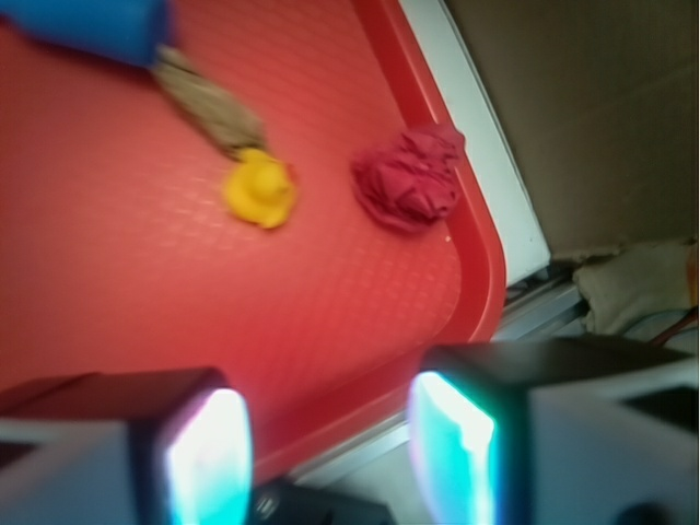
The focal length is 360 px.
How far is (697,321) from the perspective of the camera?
0.195m

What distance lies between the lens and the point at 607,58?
144mm

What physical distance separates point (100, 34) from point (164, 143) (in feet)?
0.165

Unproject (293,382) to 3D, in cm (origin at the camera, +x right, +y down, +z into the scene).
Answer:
(-1.9, 5.6, 17.5)

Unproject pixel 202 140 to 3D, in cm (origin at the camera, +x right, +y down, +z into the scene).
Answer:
(-6.1, -6.0, 16.8)

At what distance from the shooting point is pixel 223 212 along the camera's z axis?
16.9cm

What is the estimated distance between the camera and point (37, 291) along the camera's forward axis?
150 millimetres

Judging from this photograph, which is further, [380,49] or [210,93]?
[380,49]

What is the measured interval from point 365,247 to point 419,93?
83 millimetres

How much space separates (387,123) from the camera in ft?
0.623

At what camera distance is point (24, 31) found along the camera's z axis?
143 millimetres

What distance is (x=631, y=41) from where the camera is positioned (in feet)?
0.431

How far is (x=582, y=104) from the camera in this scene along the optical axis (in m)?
0.164

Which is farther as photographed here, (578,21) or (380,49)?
(380,49)

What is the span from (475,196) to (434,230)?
0.027m

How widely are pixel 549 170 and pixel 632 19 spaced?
3.30 inches

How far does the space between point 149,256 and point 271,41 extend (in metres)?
0.123

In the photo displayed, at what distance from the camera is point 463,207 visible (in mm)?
182

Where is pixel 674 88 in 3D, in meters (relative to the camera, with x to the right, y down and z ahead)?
(0.136, -0.071, 0.124)

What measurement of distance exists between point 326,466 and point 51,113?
21.2 centimetres
